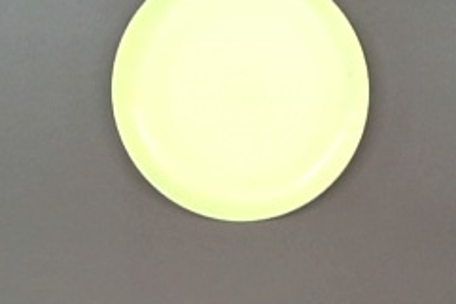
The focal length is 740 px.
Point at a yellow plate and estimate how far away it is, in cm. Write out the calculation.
Pixel: (241, 76)
Edge pixels: (112, 90), (368, 90)
Apparent size = 368 - 112 = 256 px
Actual size ≈ 18.5 cm
Depth = focal length * actual size / apparent size = 740 * 18.5 / 256 = 53.5 cm
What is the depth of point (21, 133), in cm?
55.1
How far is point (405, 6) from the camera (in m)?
0.528
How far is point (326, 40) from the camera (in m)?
0.529
